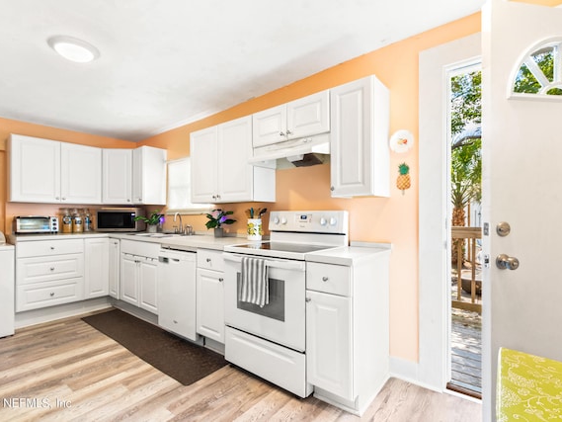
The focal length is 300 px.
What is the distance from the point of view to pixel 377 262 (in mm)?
2067

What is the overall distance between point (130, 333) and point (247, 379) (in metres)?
1.56

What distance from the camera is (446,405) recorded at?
189 centimetres

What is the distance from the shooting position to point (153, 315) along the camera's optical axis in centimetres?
343

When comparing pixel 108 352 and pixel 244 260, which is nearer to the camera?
pixel 244 260

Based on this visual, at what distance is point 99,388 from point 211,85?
8.73ft

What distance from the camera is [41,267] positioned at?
3.46 m

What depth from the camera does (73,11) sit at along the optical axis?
6.03 feet

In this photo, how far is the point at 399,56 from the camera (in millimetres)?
2220

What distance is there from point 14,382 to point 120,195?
2.67 m

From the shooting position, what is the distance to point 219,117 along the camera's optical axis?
357cm

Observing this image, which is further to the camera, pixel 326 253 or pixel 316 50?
pixel 316 50

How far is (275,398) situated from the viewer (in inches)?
77.9

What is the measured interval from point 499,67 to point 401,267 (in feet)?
4.42

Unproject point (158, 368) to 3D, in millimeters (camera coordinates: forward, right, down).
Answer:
(2374, -971, 1245)

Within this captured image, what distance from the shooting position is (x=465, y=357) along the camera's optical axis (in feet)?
7.97

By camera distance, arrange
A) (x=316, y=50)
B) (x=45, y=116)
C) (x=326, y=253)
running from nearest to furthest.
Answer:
(x=326, y=253), (x=316, y=50), (x=45, y=116)

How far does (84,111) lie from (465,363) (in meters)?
4.61

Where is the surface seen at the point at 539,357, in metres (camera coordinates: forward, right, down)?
(1.25, 1.08, 0.61)

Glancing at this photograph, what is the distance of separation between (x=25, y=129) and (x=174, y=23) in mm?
3266

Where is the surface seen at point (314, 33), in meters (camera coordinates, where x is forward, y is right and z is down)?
(2.10, 0.24, -1.24)

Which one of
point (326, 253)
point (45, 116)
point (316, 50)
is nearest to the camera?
point (326, 253)

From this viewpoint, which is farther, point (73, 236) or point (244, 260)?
point (73, 236)
